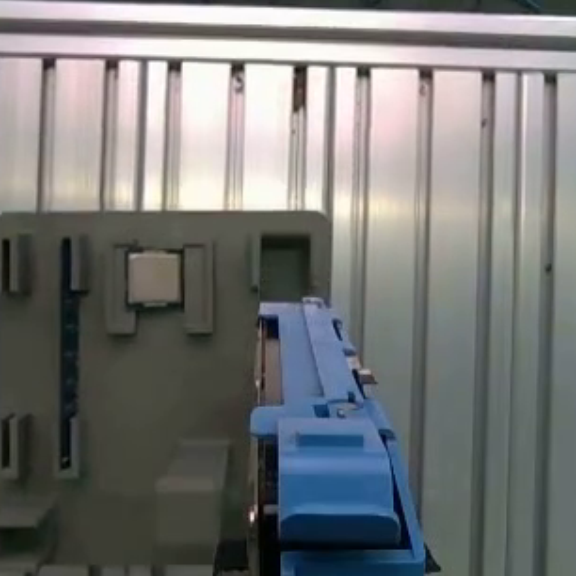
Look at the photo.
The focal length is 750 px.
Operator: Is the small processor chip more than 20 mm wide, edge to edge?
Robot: yes
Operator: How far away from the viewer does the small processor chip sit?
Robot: about 454 mm
